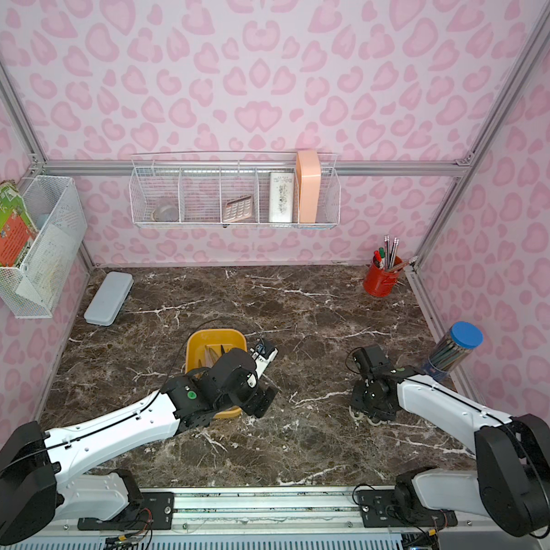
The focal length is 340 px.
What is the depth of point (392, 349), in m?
1.013
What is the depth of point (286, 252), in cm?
123.9
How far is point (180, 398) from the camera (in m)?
0.552
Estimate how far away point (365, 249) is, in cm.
122.5
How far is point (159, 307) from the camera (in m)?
1.121
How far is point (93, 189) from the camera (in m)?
1.049
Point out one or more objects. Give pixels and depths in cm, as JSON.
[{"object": "grey pencil case", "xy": [111, 294], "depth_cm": 113.3}, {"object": "small calculator on shelf", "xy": [242, 207], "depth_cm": 95.9}, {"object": "pink case on shelf", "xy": [308, 165], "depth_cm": 83.1}, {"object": "red pen cup", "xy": [378, 283], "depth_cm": 112.9}, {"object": "white box on shelf", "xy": [281, 184], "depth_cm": 93.5}, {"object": "white mesh side basket", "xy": [21, 237], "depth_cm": 79.5}]
